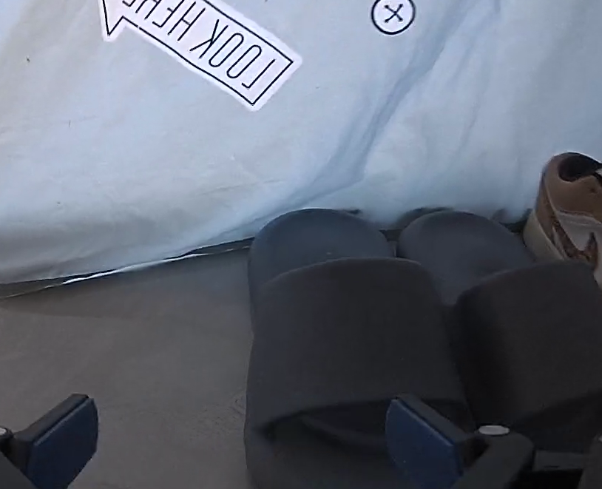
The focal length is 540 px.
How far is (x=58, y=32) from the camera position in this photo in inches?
12.95

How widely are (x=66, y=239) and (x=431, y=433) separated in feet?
1.163

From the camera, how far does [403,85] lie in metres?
0.371

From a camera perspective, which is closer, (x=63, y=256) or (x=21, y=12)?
(x=21, y=12)

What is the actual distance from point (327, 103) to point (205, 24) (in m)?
0.095

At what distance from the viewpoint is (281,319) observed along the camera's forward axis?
280 millimetres

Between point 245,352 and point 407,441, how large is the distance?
0.233 meters

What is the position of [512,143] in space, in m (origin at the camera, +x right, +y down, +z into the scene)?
(0.173, -0.082, 0.423)

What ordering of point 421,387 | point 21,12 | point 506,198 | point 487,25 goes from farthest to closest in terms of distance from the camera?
point 506,198, point 487,25, point 21,12, point 421,387

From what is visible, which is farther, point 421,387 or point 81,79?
point 81,79

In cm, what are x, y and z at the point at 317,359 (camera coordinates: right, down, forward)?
(0.8, 5.3, 25.4)

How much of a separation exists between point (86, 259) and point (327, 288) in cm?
20.7

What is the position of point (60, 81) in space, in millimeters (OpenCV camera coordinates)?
(-162, -114, 345)

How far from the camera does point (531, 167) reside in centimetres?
43.3

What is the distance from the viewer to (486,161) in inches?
16.94

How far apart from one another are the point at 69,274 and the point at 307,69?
0.750ft

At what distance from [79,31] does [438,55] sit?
24.5cm

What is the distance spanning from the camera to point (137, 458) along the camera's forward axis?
0.881 feet

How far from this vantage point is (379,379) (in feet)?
0.794

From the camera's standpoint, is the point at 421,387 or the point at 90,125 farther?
the point at 90,125

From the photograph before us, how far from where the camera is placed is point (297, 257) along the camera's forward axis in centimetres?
37.5

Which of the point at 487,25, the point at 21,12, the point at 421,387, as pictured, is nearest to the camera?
the point at 421,387

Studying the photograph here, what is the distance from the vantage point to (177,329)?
0.357 metres
